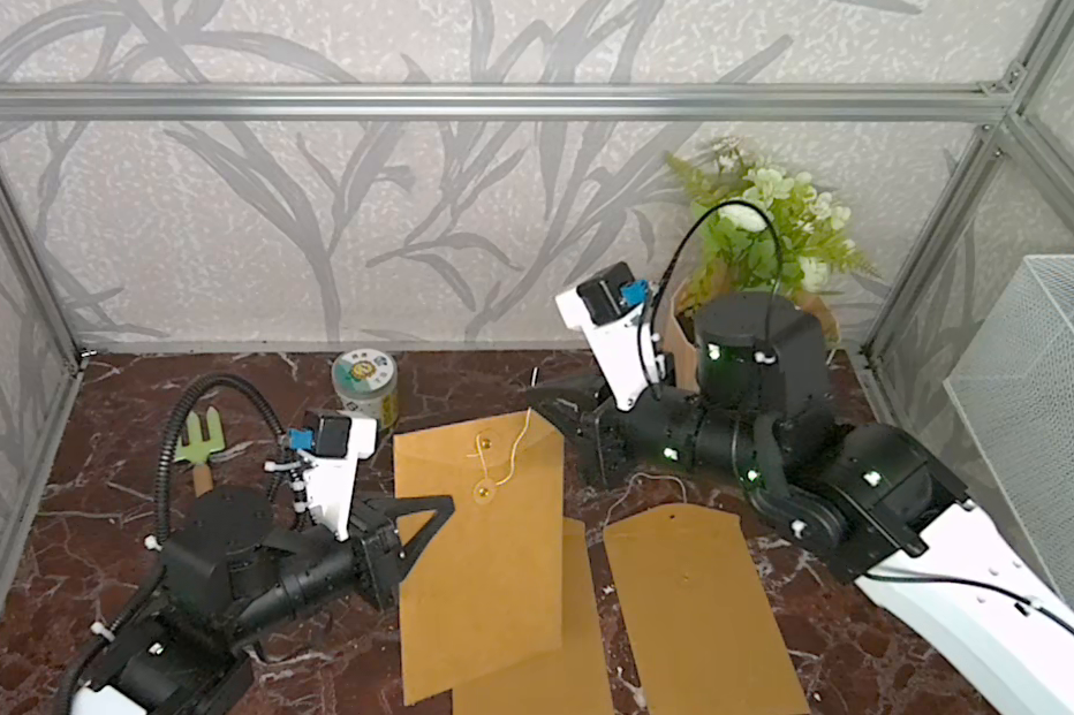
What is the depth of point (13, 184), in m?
1.046
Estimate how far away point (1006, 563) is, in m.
0.450
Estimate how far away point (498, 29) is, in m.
0.920
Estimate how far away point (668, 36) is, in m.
0.925
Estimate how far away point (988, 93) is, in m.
0.948
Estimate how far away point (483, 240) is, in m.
1.133
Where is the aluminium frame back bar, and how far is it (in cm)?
(914, 103), 95.5 cm
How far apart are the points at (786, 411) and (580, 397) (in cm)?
15.0
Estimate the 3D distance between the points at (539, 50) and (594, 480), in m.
0.572
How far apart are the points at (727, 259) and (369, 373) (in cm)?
45.7
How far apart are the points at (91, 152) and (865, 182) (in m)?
0.960
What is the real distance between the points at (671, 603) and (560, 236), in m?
0.496
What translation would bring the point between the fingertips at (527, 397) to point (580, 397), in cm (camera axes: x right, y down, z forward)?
3.0, 0.2, -7.0
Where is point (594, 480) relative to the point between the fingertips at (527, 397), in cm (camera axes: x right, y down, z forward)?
3.8, 6.0, -7.9
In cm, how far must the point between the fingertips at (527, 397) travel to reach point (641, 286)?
15.4
